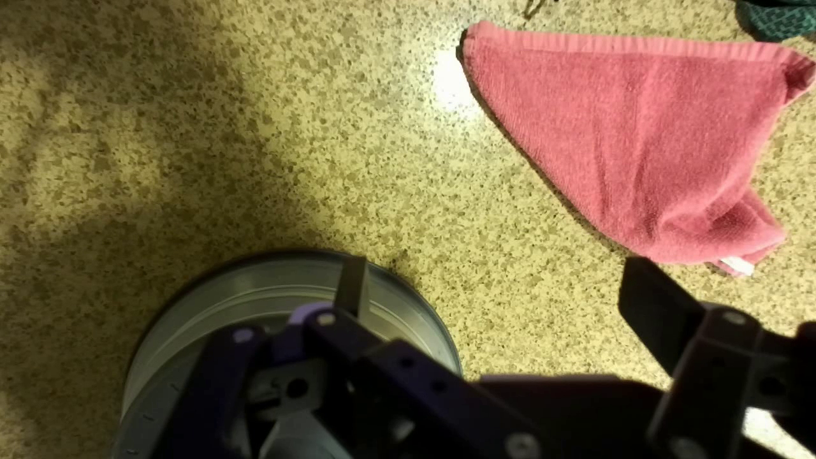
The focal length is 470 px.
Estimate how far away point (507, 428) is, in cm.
7.3
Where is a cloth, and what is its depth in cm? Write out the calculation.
Position in the image: (625, 134)
Endpoints: (624, 246), (640, 37)
Size in pixels = √((640 − 624)² + (246 − 37)²) = 210 px
Real size ≈ 15.7 cm
Distance from the camera = focal length × real size / size in pixels = 470 × 15.7 / 210 = 35.1 cm
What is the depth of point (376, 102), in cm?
33.7
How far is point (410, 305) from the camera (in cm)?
34.9
